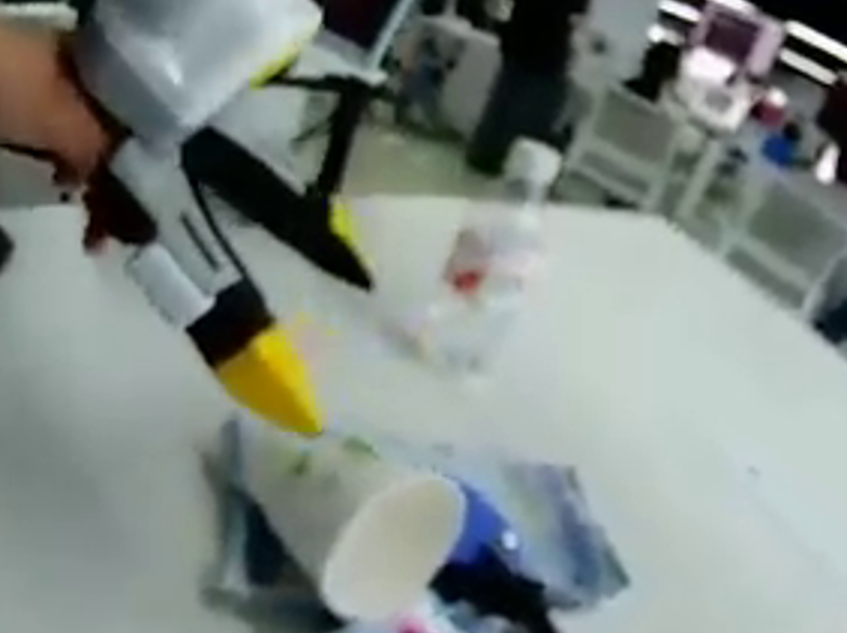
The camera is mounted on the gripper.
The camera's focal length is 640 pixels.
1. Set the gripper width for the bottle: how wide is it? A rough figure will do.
about 6 cm
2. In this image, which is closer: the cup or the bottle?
the cup
